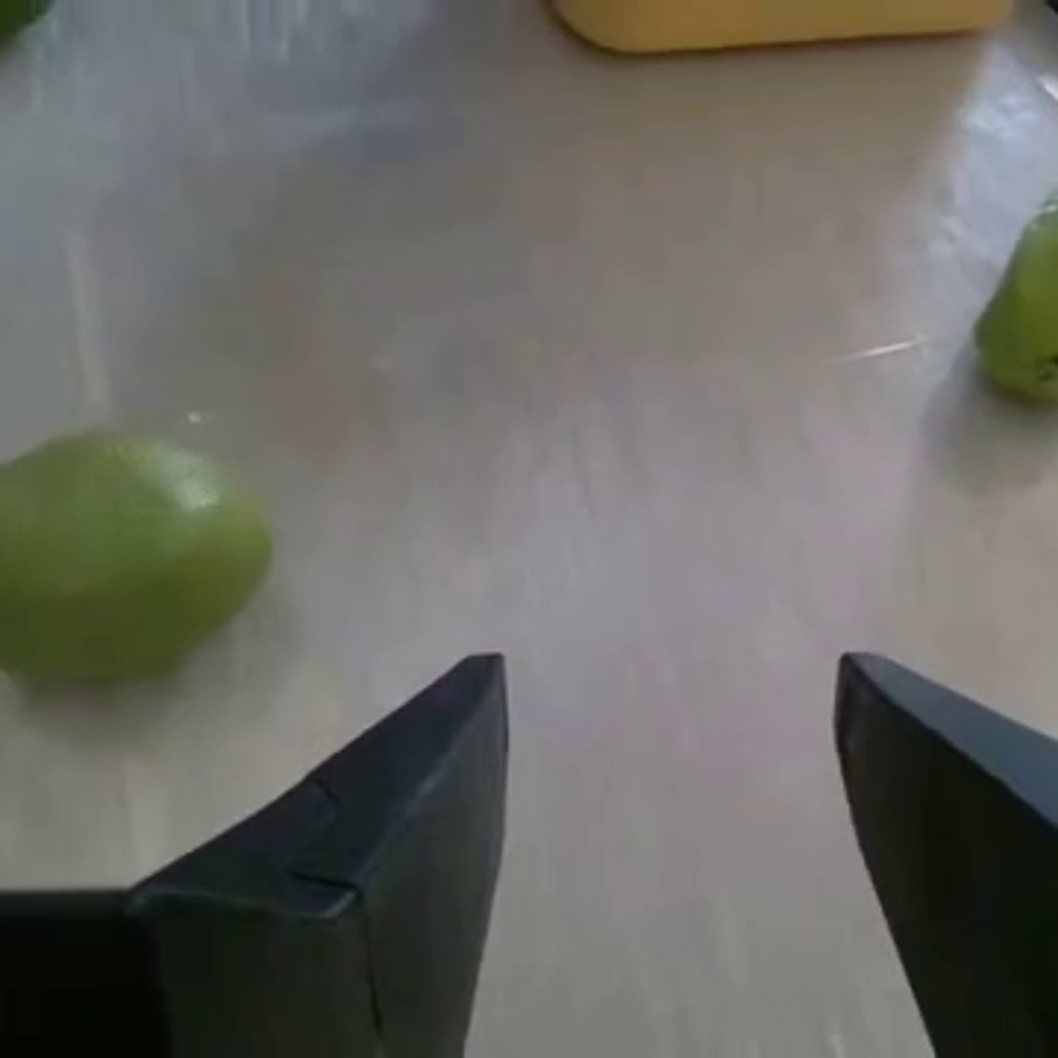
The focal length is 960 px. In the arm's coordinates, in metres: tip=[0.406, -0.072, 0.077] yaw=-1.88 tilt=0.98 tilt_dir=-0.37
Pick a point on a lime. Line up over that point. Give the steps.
Lime: pixel (89, 559)
Going straight down, the gripper lands at: (615, 892)
Error right in the picture: about -0.094 m
Error up in the picture: about 0.042 m
Picture right, in the arm's axes = (cos(yaw), sin(yaw)) = (cos(-1.88), sin(-1.88)) = (-0.304, -0.953)
Picture up, in the arm's axes = (-sin(yaw), cos(yaw)) = (0.953, -0.304)
Move = error right * picture right + error up * picture up = -0.094 * (-0.304, -0.953) + 0.042 * (0.953, -0.304) = (0.069, 0.077) m
Goal = tip + move = (0.406, -0.072) + (0.069, 0.077) = (0.475, 0.005) m
Length of the move = sqrt(0.069^2 + 0.077^2) = 0.103 m
Lined up before the move (within 0.02 m)? 0.103 >= 0.02, so no
